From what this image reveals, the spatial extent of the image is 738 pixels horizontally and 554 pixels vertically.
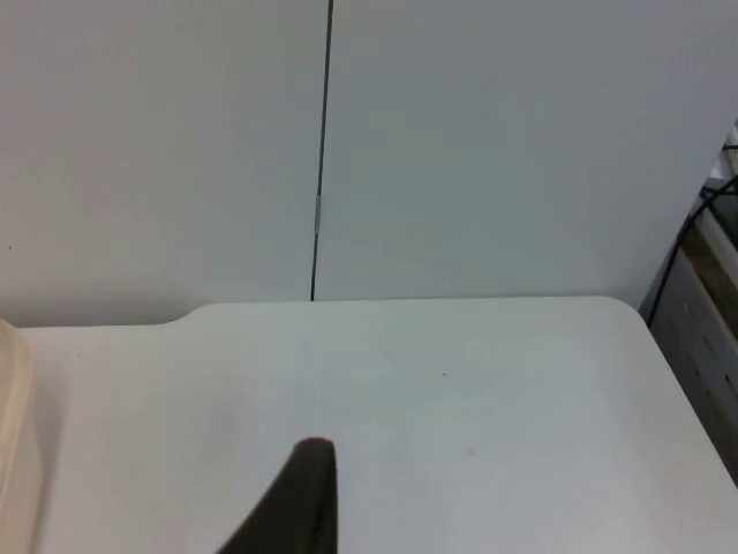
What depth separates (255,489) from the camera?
1.942ft

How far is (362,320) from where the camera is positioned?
0.755 meters

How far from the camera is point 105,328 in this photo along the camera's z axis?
710 mm

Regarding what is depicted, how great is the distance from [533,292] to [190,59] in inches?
17.82

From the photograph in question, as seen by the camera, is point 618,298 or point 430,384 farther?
point 618,298

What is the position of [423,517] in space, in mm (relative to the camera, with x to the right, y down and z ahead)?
(47, 183, 587)

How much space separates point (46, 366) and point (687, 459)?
0.606 meters

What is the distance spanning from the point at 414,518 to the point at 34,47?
47.6cm

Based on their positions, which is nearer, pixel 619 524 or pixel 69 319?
pixel 619 524

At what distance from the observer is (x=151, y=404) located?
0.646 metres

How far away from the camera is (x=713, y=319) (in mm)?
868

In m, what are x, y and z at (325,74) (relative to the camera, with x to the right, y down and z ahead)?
(-0.034, -0.184, 0.582)

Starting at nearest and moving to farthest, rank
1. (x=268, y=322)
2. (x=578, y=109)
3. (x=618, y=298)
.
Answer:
(x=578, y=109), (x=268, y=322), (x=618, y=298)

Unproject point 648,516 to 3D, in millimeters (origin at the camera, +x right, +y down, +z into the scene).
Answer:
(241, 189, 610)

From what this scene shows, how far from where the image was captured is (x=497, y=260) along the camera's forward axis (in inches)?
30.06

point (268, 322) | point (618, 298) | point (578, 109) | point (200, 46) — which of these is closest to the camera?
point (200, 46)

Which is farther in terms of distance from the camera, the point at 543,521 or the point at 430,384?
the point at 430,384

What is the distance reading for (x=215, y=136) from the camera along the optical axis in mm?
611

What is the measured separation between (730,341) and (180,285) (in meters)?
0.625

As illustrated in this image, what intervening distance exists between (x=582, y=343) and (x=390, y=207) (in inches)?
10.32

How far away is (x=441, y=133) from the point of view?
63.7cm

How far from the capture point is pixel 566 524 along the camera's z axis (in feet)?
1.958

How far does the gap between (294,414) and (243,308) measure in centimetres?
15.2
